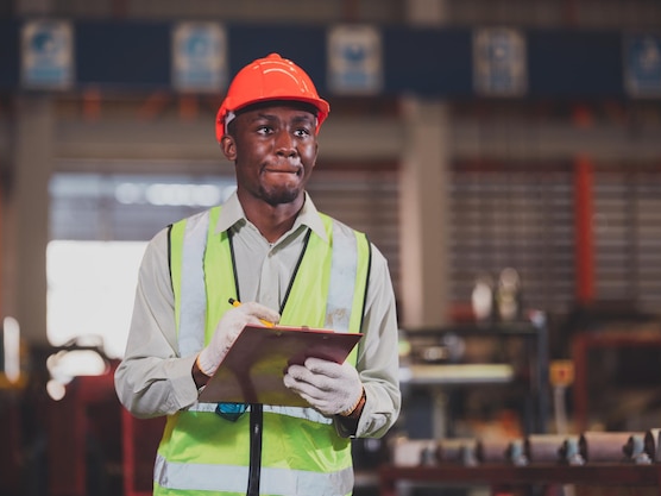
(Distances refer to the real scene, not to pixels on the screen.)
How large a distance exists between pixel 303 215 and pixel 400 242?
14189 mm

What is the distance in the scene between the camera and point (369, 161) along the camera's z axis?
1746 centimetres

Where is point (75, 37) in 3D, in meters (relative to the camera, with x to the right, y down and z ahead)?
(-2.70, -2.23, 13.41)

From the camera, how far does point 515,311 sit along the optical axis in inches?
448

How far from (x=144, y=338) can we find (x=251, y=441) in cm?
37

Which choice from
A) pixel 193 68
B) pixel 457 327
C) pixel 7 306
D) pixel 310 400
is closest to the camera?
pixel 310 400

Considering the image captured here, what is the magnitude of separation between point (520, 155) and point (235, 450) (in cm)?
1429

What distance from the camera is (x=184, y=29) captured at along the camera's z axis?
13.3 metres

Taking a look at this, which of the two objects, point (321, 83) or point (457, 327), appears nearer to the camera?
point (457, 327)

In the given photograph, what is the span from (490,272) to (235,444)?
14812 millimetres

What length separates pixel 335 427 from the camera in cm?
312

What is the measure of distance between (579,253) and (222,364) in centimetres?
1525

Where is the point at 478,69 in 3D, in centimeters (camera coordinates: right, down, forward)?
(163, -197, 1394)

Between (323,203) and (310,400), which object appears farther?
(323,203)

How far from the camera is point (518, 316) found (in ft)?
36.6

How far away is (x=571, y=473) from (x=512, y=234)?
13.3m

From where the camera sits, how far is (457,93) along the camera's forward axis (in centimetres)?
1396

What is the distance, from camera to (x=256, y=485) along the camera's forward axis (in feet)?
10.0

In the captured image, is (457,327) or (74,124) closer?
(457,327)

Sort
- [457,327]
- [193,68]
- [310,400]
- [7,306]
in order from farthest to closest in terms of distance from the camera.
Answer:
[7,306], [193,68], [457,327], [310,400]

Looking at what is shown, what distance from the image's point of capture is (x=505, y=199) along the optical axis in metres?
17.9

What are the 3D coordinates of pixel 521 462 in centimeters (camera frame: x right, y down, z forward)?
(81, 91, 535)

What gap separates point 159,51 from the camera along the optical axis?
1343cm
